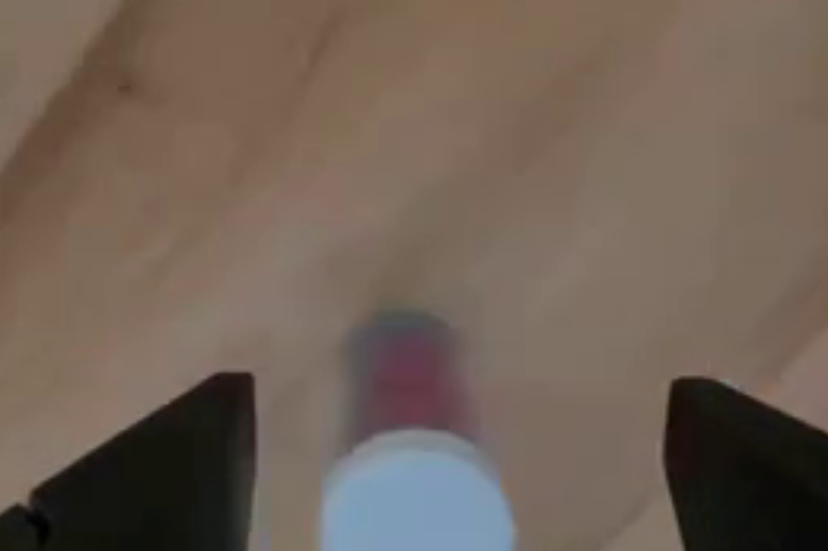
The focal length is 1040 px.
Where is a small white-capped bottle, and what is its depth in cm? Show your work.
Position in the image: (415, 501)
Edges: (332, 466), (495, 466)
Span in the image = 495 - 332 = 163 px
Actual span: about 2.2 cm
Depth = focal length * actual span / span in the image = 1040 * 2.2 / 163 = 14.0 cm
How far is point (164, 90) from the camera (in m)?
0.18
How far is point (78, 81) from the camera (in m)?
0.18
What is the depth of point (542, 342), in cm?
19.4
